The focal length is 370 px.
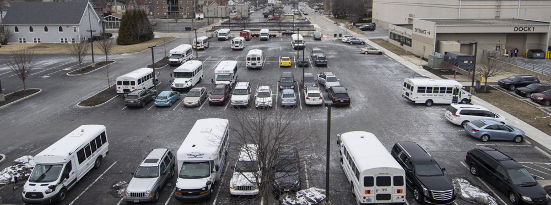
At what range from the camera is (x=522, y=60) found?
4609 centimetres

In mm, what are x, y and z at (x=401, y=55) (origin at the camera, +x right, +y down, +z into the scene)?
(17963, -6761, 53344)

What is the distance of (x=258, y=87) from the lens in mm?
35562

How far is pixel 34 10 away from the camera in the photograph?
69562 millimetres

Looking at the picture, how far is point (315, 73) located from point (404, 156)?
24295 millimetres

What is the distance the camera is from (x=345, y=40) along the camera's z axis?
6581 centimetres

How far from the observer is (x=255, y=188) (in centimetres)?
1602

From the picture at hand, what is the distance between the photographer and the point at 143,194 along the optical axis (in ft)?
52.4

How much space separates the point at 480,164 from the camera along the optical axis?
18.2m

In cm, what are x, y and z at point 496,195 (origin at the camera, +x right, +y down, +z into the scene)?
(1003, 422, 1695)

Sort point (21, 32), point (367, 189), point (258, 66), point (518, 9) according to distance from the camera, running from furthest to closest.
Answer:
point (21, 32) → point (518, 9) → point (258, 66) → point (367, 189)

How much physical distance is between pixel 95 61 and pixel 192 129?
37.1m

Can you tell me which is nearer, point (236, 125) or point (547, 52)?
point (236, 125)

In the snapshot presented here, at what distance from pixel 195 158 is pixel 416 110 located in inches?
762

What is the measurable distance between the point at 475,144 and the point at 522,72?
2334 cm

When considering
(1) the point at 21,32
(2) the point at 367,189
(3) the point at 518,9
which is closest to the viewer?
(2) the point at 367,189

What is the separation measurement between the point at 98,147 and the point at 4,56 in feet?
152

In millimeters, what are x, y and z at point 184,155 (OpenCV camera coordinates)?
(-4070, 2361, 16688)

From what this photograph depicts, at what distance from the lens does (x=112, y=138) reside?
2419 centimetres

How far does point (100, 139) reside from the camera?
66.3 ft

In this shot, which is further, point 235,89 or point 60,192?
point 235,89

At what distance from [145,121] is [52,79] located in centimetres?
2017

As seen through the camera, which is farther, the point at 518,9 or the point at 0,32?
the point at 0,32
